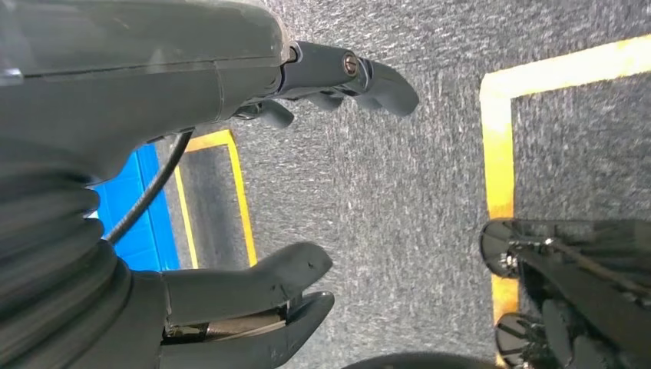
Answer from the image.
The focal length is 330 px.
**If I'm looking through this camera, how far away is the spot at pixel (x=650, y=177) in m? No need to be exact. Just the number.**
0.34

